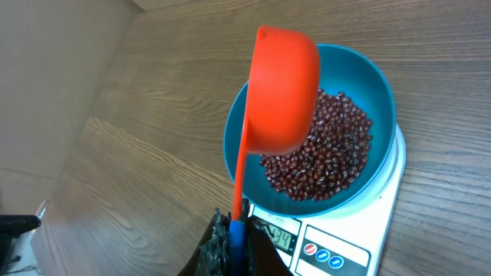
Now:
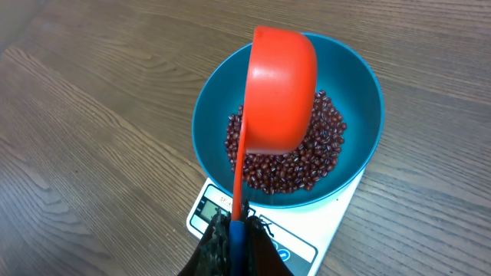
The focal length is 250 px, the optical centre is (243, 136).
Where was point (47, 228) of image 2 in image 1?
[136, 261]
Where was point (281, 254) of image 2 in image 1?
[335, 261]
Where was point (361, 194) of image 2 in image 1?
[409, 187]
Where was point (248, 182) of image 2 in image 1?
[289, 196]
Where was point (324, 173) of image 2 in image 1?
[356, 173]
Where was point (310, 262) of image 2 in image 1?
[365, 266]
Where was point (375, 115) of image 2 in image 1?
[389, 107]
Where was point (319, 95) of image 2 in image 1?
[338, 97]
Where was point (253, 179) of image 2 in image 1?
[290, 190]
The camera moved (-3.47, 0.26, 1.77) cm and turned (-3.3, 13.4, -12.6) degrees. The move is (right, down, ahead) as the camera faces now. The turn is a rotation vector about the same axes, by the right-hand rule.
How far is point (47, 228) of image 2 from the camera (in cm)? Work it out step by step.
Same point in image 1: (136, 261)
Lens distortion: small
With the camera's turn undone = (136, 261) rotated by (3.3, -13.4, 12.6) degrees = (34, 225)
Shift in x = 34 - 47 = -13 px
Pixels from centre = 34 - 243 = -209 px
Depth = (focal length × move right - pixels from centre × move ahead) / shift = (250 × (-3.47) - (-209) × 1.77) / (-13) = (-867.5 - (-369.93)) / (-13) = -497.57 / (-13) = 38.3 cm
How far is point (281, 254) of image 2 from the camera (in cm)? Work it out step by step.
Same point in image 1: (335, 261)
Lens distortion: small
With the camera's turn undone = (335, 261) rotated by (3.3, -13.4, 12.6) degrees = (246, 248)
Shift in x = 246 - 281 = -35 px
Pixels from centre = 246 - 243 = 3 px
Depth = (focal length × move right - pixels from centre × move ahead) / shift = (250 × (-3.47) - 3 × 1.77) / (-35) = (-867.5 - 5.31) / (-35) = -872.81 / (-35) = 24.9 cm
